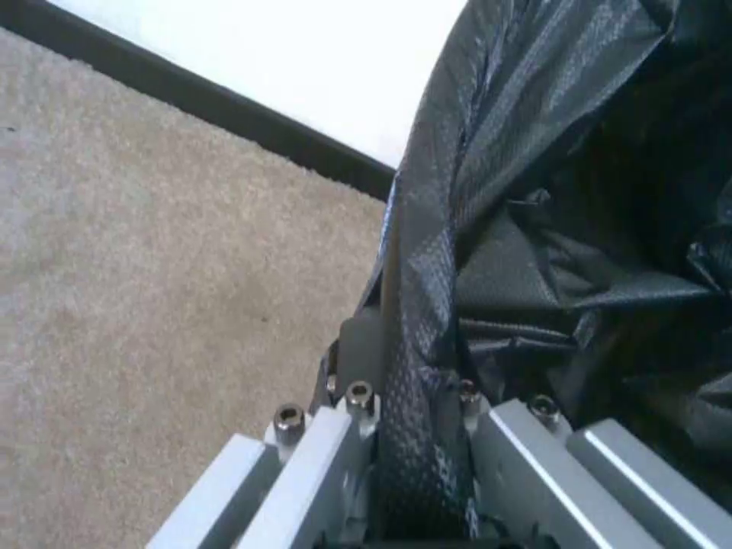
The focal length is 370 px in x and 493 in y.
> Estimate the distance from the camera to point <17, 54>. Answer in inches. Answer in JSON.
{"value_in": 18.1}
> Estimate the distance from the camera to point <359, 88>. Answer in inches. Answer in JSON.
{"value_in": 18.3}
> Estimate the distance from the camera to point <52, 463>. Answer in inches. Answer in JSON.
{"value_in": 13.5}
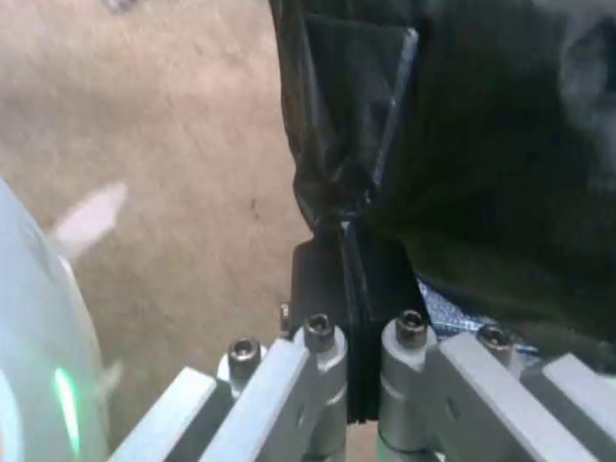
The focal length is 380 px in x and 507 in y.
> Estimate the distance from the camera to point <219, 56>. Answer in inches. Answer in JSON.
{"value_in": 25.6}
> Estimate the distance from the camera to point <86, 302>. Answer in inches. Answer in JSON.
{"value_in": 16.0}
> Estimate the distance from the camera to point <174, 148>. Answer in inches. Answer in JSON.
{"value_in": 20.9}
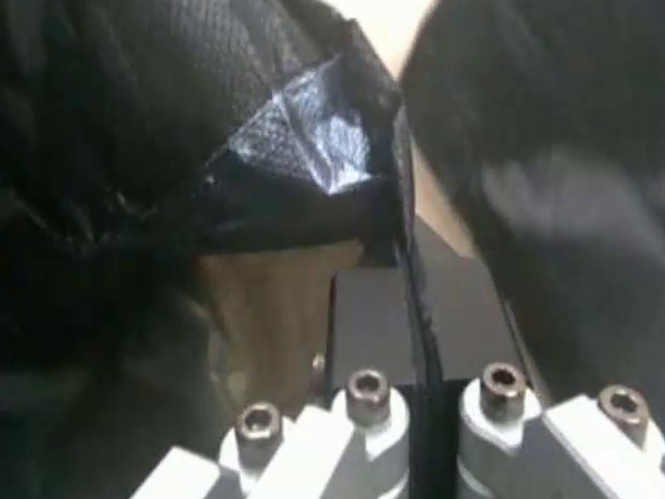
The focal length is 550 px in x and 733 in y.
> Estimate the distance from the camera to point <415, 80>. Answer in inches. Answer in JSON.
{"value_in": 16.5}
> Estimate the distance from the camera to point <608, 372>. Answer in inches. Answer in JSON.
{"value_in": 13.3}
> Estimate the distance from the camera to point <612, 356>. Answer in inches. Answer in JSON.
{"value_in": 13.3}
